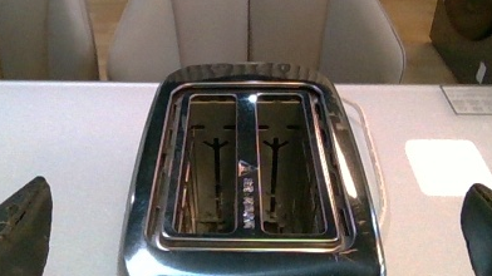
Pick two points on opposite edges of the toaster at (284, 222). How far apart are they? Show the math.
Physical size ~ 15.4 cm
Edges: (124, 222), (377, 222)
Apparent size = 377 - 124 = 253 px
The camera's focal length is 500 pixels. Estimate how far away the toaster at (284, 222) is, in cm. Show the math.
Distance = focal length * physical size / apparent size = 500 * 15.4 / 253 = 30.4 cm
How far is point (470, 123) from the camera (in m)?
0.70
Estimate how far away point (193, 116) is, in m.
0.43
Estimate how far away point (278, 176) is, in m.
0.46
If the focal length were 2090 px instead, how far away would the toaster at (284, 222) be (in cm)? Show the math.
Distance = focal length * physical size / apparent size = 2090 * 15.4 / 253 = 127.2 cm
